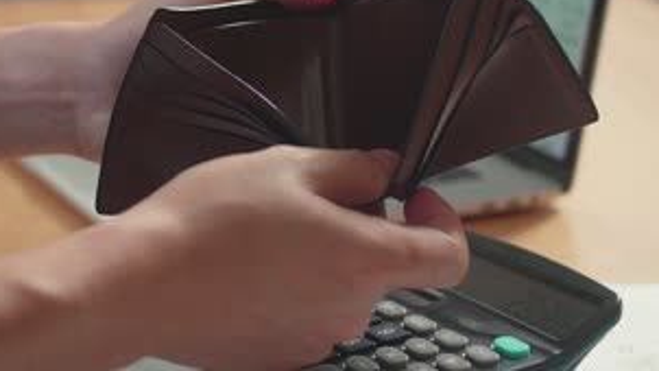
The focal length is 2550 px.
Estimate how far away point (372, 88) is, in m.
1.04
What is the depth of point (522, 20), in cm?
99.0
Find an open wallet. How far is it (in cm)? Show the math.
Location: (345, 77)
Edge pixels: (114, 108), (559, 51)
Size in pixels = √((559 − 114)² + (108 − 51)²) = 449 px
Actual size ≈ 18.0 cm
Depth = focal length × actual size / size in pixels = 2550 × 18.0 / 449 = 102.2 cm
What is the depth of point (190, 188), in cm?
94.7
